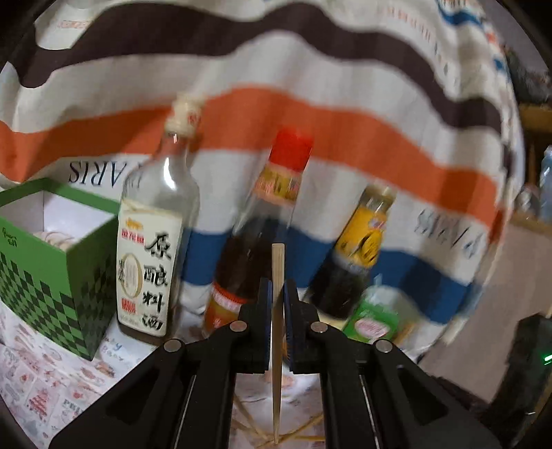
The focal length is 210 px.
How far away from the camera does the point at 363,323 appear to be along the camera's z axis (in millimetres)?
252

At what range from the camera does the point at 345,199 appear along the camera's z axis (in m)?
0.206

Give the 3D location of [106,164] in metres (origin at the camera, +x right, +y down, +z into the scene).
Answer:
(-0.220, -0.087, 0.203)

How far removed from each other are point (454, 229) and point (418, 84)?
18.8cm

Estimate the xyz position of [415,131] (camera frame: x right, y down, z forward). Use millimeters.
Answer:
(169, -119, 194)

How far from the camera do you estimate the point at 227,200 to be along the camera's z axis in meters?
0.192

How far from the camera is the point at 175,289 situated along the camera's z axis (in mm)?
191

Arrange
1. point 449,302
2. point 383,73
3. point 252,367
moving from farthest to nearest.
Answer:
1. point 449,302
2. point 383,73
3. point 252,367

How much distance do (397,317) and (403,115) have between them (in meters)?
0.278

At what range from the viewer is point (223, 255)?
20.0cm

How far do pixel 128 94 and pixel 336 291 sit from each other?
306 millimetres

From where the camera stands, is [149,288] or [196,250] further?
[196,250]

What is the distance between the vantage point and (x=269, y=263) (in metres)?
0.194

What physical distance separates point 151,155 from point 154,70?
104 millimetres

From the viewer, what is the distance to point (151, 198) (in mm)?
147

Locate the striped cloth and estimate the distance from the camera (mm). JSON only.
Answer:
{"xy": [310, 113], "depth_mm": 203}

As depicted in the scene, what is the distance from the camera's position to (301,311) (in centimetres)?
9.2

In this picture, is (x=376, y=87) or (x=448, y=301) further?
(x=448, y=301)
